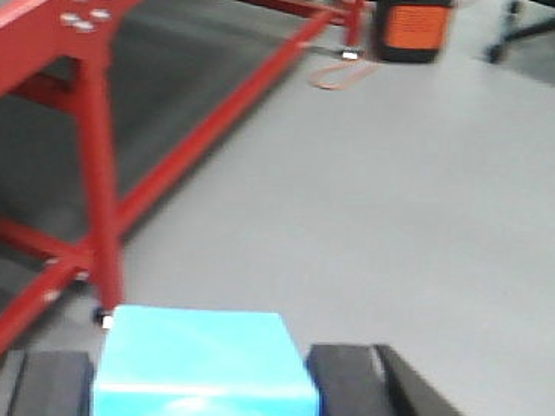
Pixel 325,306 is at a depth of 1.65 m.
Checking pixel 236,206 against pixel 126,301, the farther from the camera turns out to be pixel 236,206.
The camera is separated from pixel 496,384 by 1.52 m.
Of pixel 64,313 and pixel 389,31, the one in front from the camera's view is pixel 64,313.
The distance from pixel 496,384 to pixel 389,31 is 1.27 m.
The range from the camera to pixel 502,40 is 2.47 m.
